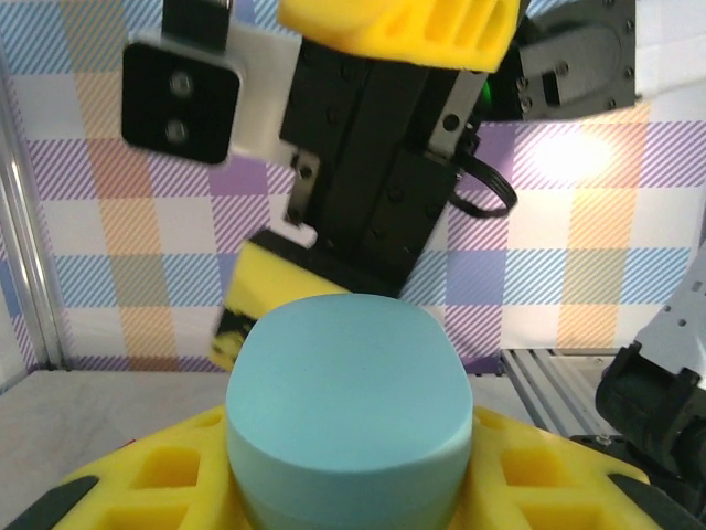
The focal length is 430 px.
<question>How far is the spot at pixel (105, 416) located from the case at (346, 398)? A rough figure will do.</question>
<answer>roughly 59 centimeters</answer>
<question>Estimate the distance that separates the spot at pixel (395, 364) and the spot at pixel (699, 166). A rough figure will do.</question>
<answer>I get 73 centimeters.</answer>
<question>the depth at the case at (346, 398)? A rough figure will do.</question>
<answer>I'd say 6 centimeters.</answer>
<question>What's the depth to the spot at pixel (478, 346)? A rough figure will do.</question>
<answer>I'd estimate 69 centimeters.</answer>
